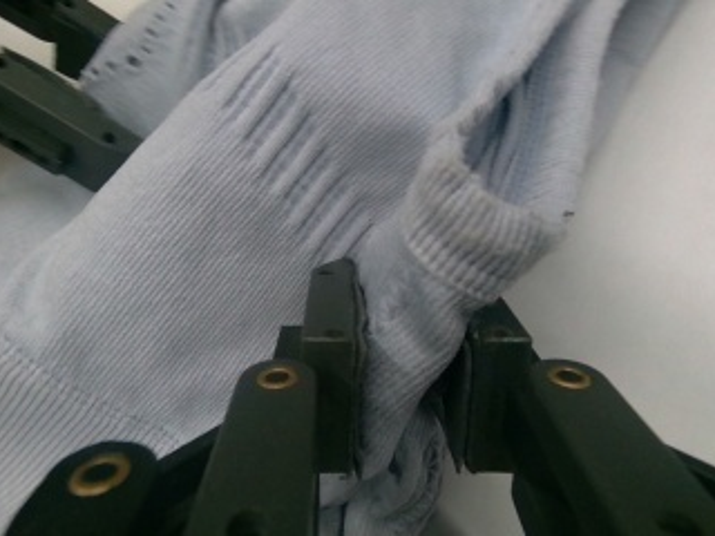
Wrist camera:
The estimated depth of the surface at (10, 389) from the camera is 9.4 cm.
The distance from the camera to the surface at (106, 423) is 9.6 cm.
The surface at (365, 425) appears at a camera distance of 8.1 cm.
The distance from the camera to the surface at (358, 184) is 9.8 cm.
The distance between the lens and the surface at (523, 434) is 6.5 cm.
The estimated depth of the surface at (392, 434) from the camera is 8.2 cm.
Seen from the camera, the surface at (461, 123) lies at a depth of 8.2 cm.
